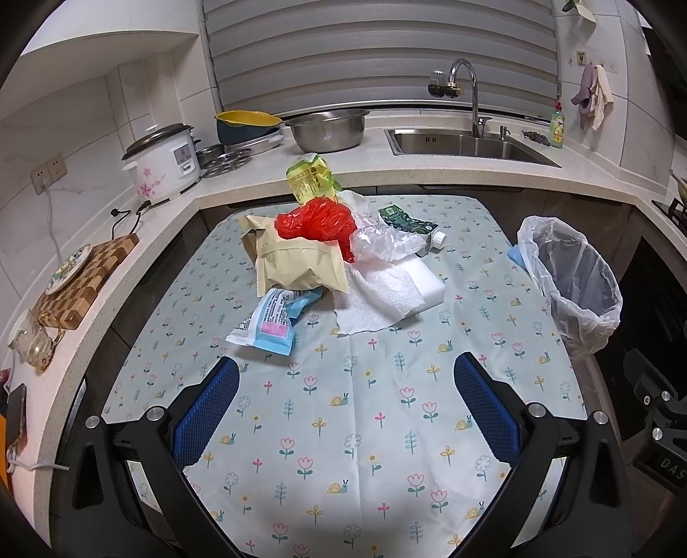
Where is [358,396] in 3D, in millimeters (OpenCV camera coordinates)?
(15, 127, 266)

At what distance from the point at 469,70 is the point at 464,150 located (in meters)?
0.360

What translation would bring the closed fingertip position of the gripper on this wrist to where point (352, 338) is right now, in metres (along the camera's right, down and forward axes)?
(0.010, 0.039, 0.195)

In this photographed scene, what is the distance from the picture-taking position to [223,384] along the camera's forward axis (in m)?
0.095

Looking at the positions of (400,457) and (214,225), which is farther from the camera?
(214,225)

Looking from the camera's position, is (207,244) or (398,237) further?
(207,244)

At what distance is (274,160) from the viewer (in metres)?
0.770

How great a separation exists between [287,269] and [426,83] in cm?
108.4

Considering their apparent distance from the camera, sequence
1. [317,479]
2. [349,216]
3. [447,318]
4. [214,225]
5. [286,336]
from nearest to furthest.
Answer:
[317,479] < [286,336] < [447,318] < [349,216] < [214,225]

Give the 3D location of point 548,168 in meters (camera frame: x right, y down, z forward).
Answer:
(0.608, -0.329, 0.565)

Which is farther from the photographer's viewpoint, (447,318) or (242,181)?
(242,181)

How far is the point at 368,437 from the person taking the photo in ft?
0.752

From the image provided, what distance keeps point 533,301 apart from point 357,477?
32.9 centimetres

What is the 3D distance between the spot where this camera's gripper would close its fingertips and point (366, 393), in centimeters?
16.5

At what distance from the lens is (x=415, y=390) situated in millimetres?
261

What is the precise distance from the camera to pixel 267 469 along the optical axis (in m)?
0.210

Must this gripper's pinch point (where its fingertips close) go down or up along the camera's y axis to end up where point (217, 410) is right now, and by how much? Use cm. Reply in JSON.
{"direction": "down", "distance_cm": 1.8}

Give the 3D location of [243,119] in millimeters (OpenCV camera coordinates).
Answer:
(-441, -697, 944)

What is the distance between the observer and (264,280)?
1.177 feet

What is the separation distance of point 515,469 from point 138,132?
1413 mm

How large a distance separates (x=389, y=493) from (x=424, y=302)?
0.711 ft

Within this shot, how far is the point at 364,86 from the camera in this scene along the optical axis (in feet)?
3.000

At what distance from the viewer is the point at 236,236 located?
0.581 metres

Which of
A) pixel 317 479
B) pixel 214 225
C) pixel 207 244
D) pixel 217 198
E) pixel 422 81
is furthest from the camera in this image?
pixel 422 81

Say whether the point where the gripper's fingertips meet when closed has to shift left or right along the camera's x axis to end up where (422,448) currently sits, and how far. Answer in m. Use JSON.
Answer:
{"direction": "right", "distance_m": 0.076}

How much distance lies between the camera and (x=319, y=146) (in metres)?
0.728

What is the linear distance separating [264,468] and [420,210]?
53.7 centimetres
